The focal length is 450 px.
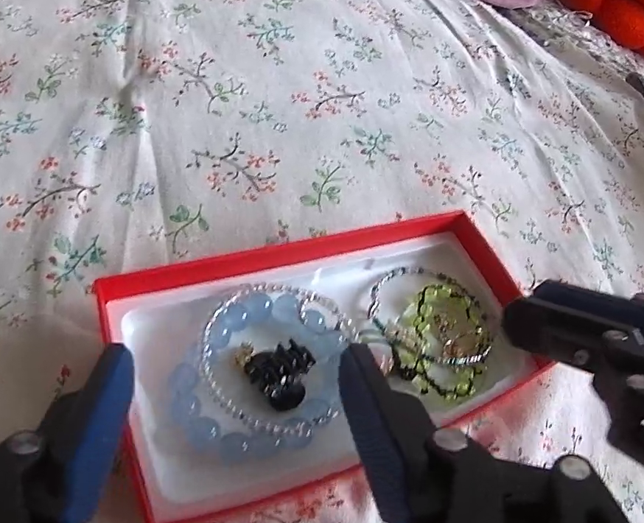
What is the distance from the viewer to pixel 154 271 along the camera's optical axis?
158mm

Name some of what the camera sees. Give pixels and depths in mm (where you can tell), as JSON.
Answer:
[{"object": "green bead bracelet", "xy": [435, 304]}, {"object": "red box", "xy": [222, 267], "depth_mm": 172}, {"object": "floral bedspread", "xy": [141, 107], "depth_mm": 271}, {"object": "pale blue bead bracelet", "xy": [212, 436]}, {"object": "clear bead bracelet", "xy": [331, 304]}]

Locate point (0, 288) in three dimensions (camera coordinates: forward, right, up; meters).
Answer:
(0.180, -0.155, -0.015)

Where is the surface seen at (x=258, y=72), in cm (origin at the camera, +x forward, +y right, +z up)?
(31.5, -4.4, 14.1)

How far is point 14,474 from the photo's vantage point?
0.06m

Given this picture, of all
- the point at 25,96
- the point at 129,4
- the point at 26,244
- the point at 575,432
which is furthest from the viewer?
the point at 129,4

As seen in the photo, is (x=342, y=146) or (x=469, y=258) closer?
(x=469, y=258)

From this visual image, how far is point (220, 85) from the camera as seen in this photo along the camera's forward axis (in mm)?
296

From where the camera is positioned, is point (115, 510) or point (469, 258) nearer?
point (115, 510)

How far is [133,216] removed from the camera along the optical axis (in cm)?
23.1

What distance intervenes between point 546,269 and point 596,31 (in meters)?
0.67

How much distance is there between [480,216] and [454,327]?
0.13 m

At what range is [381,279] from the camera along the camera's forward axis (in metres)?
0.21

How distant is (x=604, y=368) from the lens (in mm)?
114

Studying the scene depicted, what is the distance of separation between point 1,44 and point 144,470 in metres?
0.33

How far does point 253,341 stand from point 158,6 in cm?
29.1

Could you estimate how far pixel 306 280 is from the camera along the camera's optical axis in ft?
0.64

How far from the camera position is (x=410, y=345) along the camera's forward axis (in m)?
0.19
